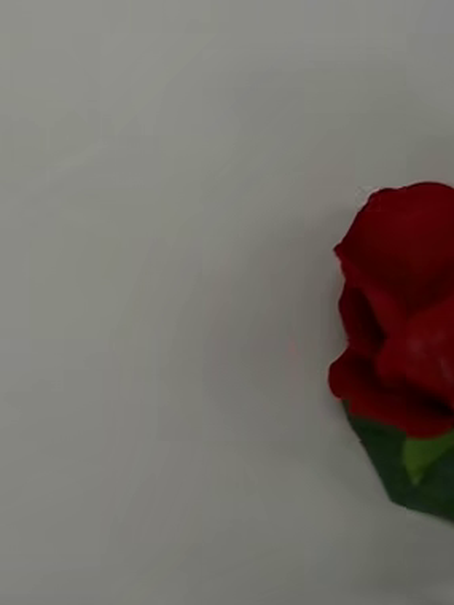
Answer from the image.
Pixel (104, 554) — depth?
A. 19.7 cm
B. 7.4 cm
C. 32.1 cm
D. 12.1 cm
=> A.
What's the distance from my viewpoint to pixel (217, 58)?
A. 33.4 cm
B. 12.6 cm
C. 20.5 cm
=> C.
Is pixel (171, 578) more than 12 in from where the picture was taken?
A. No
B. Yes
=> A.
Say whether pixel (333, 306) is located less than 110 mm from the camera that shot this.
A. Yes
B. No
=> B.
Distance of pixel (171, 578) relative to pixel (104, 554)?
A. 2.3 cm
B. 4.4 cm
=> A.
